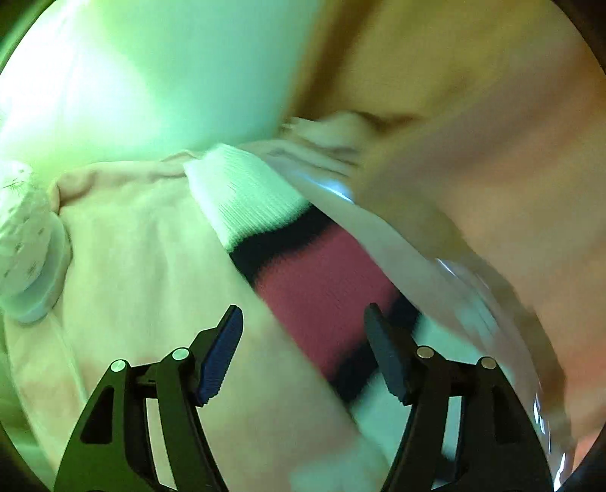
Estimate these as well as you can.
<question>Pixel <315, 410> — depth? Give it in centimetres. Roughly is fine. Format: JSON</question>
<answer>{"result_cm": 15}</answer>
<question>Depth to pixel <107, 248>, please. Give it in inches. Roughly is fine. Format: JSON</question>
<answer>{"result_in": 6}</answer>
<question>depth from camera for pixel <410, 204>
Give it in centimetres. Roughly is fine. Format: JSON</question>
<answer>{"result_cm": 27}</answer>
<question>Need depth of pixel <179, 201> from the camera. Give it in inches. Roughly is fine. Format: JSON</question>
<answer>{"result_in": 9}</answer>
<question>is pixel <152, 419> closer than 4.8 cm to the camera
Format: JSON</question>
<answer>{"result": false}</answer>
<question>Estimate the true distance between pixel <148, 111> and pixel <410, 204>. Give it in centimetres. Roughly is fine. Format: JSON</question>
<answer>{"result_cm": 36}</answer>
